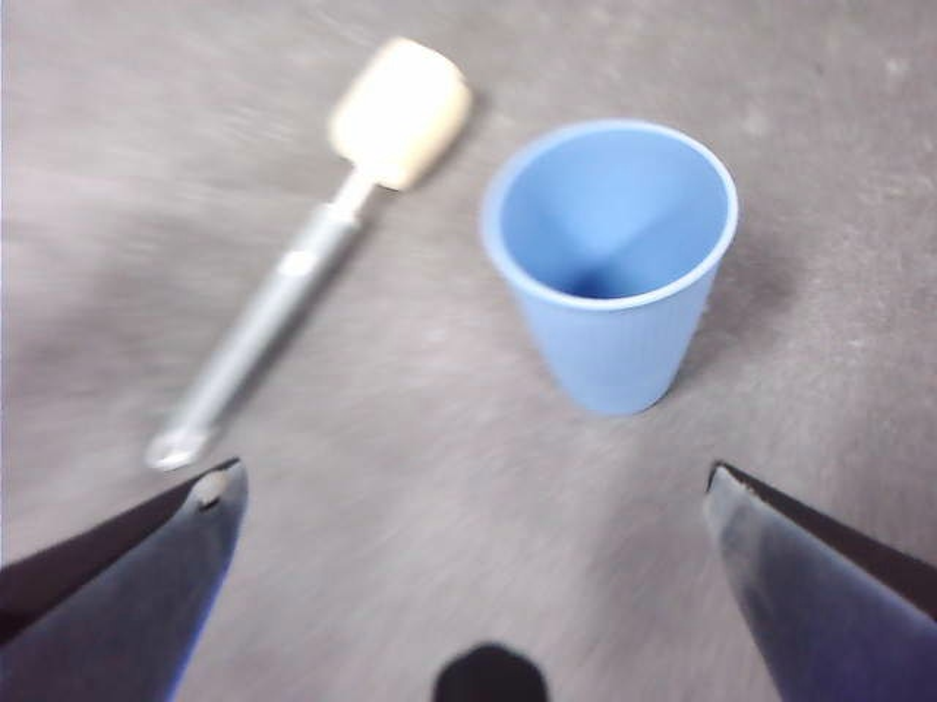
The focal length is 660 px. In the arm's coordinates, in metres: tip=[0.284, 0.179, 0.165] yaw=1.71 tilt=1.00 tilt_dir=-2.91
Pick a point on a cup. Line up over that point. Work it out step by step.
Cup: at (609, 218)
Where the gripper would land: (537, 647)
Offset right in the picture ≈ 0.043 m
Offset up in the picture ≈ 0.150 m
Picture right, in the arm's axes = (cos(yaw), sin(yaw)) = (cos(1.71), sin(1.71)) = (-0.139, 0.990)
Picture up, in the arm's axes = (-sin(yaw), cos(yaw)) = (-0.990, -0.139)
Move = offset right × picture right + offset up × picture up = 0.043 × (-0.139, 0.990) + 0.150 × (-0.990, -0.139) = (-0.154, 0.022) m
New position = tip + move = (0.284, 0.179) + (-0.154, 0.022) = (0.130, 0.201) m
Length of the move = √((-0.154)² + 0.022²) = 0.156 m
Lined up before the move (within 0.02 m)? 0.156 ≥ 0.02, so no
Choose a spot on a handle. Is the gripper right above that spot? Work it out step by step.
Handle: at (324, 240)
Where the gripper would land: (537, 647)
Offset right in the picture ≈ -0.108 m
Offset up in the picture ≈ 0.210 m
Picture right, in the arm's axes = (cos(yaw), sin(yaw)) = (cos(1.71), sin(1.71)) = (-0.139, 0.990)
Picture up, in the arm's axes = (-sin(yaw), cos(yaw)) = (-0.990, -0.139)
Move = offset right × picture right + offset up × picture up = -0.108 × (-0.139, 0.990) + 0.210 × (-0.990, -0.139) = (-0.193, -0.136) m
New position = tip + move = (0.284, 0.179) + (-0.193, -0.136) = (0.091, 0.043) m
Length of the move = √((-0.193)² + (-0.136)²) = 0.236 m
Lined up (within 0.02 m)? 0.236 ≥ 0.02, so no
